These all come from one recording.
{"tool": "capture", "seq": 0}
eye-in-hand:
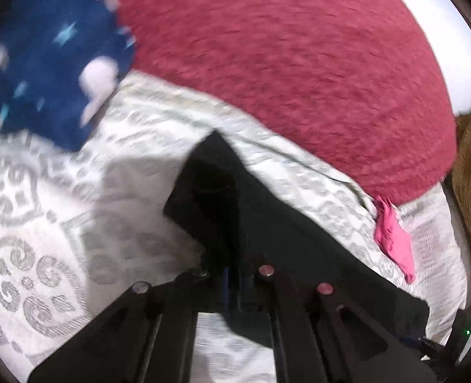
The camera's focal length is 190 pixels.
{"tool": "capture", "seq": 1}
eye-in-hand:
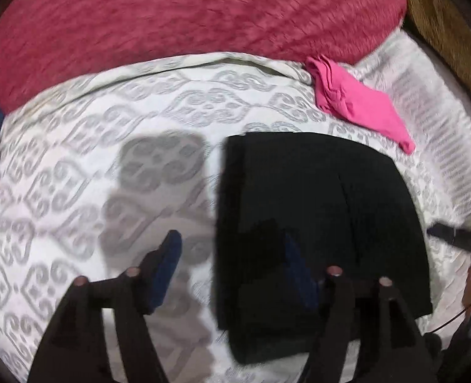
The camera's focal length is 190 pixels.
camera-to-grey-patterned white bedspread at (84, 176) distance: 0.160 m.
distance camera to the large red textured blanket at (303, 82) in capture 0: 0.254 m.
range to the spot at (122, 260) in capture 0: 0.130 m.
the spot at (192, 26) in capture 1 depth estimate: 0.206 m.
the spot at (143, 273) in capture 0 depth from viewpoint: 0.133 m.
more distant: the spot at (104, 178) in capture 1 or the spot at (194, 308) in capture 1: The spot at (104, 178) in capture 1.
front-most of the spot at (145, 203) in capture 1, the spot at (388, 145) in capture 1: The spot at (145, 203) in capture 1.
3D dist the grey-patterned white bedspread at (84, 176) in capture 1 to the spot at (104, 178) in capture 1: 0.027 m.
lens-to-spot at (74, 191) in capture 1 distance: 0.151 m.
